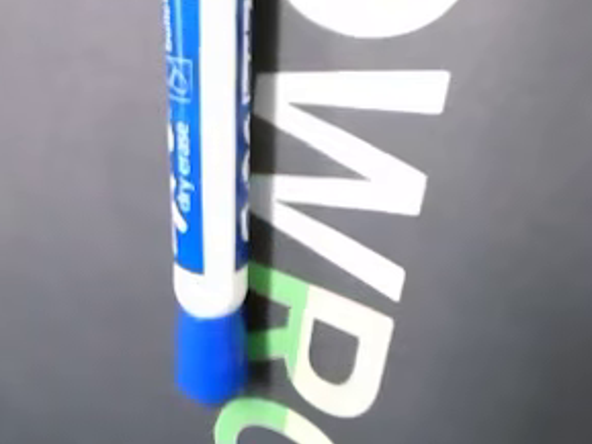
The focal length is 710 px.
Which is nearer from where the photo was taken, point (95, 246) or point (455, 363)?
point (455, 363)

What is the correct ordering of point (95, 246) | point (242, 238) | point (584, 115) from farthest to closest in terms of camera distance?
point (95, 246) > point (242, 238) > point (584, 115)

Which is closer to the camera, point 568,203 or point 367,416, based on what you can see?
point 568,203

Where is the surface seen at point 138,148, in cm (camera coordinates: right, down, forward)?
(-3.9, -1.8, 17.4)

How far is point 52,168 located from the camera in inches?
7.46

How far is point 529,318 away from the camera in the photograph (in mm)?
150

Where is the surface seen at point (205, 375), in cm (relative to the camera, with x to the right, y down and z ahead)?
(-2.1, 3.6, 17.0)

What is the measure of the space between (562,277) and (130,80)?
0.100m

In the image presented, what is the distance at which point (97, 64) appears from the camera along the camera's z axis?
0.169m

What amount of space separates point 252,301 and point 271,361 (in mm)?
16

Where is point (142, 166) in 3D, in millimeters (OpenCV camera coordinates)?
(-38, -14, 175)

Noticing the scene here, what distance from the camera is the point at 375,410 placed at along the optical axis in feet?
0.572

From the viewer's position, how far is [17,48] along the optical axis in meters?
0.178

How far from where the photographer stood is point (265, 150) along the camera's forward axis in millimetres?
159

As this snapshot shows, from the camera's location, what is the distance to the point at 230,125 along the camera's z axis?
0.471ft

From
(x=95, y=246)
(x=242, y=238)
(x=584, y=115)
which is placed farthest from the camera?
(x=95, y=246)

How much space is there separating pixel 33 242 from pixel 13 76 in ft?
0.169

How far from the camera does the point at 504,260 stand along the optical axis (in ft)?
0.482

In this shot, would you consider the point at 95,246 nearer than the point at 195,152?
No

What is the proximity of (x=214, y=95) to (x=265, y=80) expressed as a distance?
1.7 centimetres

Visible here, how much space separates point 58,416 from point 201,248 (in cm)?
11.3

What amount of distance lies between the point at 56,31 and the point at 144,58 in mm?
28

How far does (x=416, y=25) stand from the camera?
0.135m
